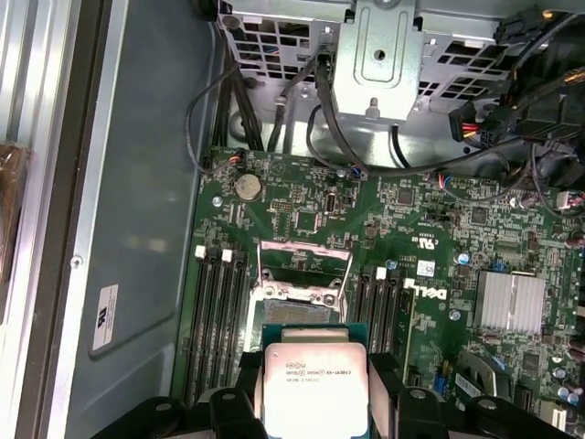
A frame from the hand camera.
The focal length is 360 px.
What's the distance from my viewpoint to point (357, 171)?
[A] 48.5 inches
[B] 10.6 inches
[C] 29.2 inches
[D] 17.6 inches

B

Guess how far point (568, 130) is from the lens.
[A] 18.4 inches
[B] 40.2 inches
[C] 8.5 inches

C

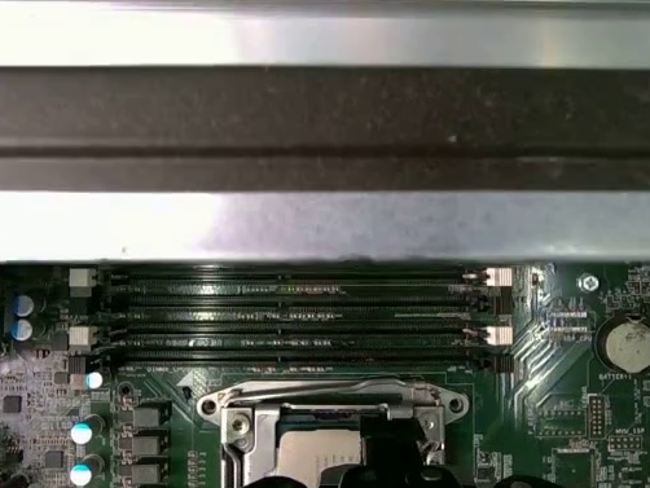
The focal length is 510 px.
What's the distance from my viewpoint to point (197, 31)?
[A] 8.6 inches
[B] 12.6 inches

A

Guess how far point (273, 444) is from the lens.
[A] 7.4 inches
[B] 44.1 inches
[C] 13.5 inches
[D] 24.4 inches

A

